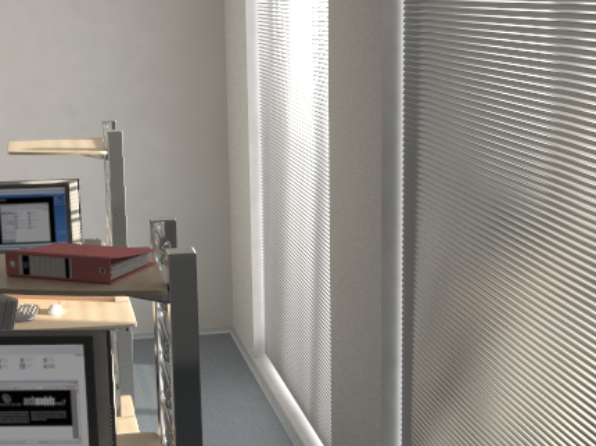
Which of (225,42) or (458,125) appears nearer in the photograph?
(458,125)

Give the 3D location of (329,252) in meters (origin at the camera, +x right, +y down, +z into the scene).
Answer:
(0.14, 0.13, 5.44)

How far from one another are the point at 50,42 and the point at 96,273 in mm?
4581

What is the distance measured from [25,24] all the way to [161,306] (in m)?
4.28

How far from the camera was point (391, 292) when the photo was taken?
14.4 ft

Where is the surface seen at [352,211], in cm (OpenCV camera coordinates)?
(21, -4, 474)

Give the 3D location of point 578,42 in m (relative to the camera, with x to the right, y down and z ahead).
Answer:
(0.64, -0.41, 2.86)

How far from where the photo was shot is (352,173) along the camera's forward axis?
15.4ft

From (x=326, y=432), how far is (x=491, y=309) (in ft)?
7.73

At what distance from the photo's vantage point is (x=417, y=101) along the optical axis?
4.08 m

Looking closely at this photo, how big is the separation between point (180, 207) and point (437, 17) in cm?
421

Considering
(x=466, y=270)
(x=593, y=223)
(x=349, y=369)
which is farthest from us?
(x=349, y=369)

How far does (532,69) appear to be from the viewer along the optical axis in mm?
3131

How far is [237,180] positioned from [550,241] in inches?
181

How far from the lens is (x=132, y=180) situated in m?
7.74

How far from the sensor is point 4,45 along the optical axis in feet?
24.4

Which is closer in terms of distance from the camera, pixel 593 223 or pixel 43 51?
pixel 593 223

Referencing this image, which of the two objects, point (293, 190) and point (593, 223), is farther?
point (293, 190)

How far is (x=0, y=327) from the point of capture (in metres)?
4.77

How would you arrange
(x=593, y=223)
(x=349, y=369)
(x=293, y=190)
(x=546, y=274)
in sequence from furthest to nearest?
1. (x=293, y=190)
2. (x=349, y=369)
3. (x=546, y=274)
4. (x=593, y=223)

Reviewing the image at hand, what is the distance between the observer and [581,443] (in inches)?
116

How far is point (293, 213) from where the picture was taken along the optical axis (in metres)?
6.24

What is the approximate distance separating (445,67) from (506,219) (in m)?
0.66
